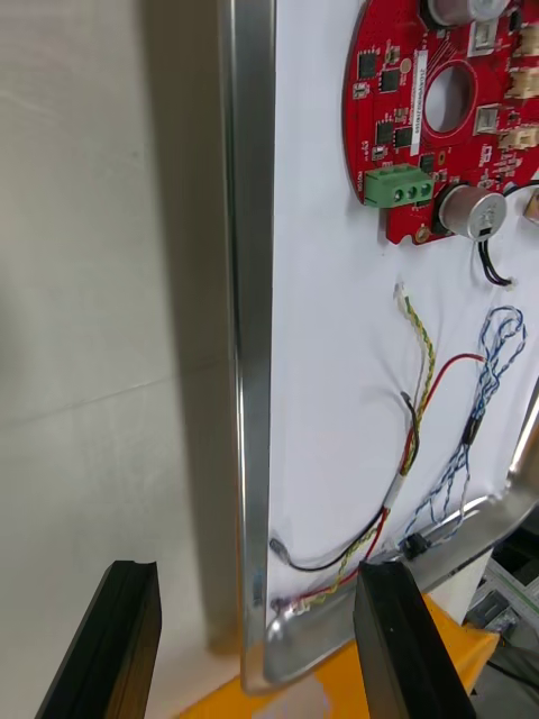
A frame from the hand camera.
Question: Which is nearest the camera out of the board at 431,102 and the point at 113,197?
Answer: the point at 113,197

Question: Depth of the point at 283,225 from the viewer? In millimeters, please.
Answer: 141 millimeters

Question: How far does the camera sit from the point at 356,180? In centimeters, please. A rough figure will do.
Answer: 14 centimeters

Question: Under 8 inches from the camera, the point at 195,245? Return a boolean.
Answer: true

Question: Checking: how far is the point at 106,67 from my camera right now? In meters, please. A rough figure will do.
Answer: 0.10 meters

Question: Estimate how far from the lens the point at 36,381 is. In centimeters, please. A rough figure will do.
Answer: 12 centimeters

